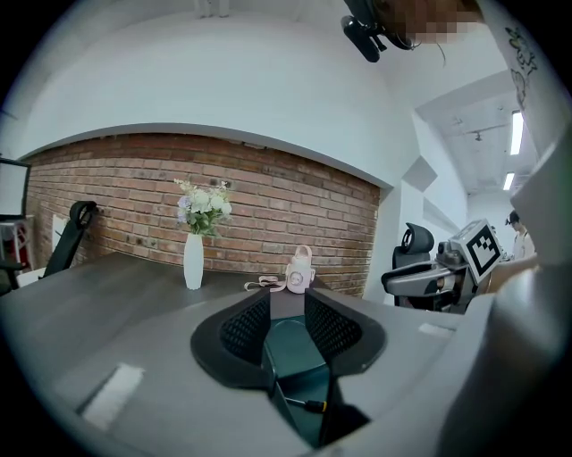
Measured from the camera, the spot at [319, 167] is thirty inches away.
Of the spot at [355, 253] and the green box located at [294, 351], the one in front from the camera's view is the green box located at [294, 351].
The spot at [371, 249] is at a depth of thirty-seven inches.
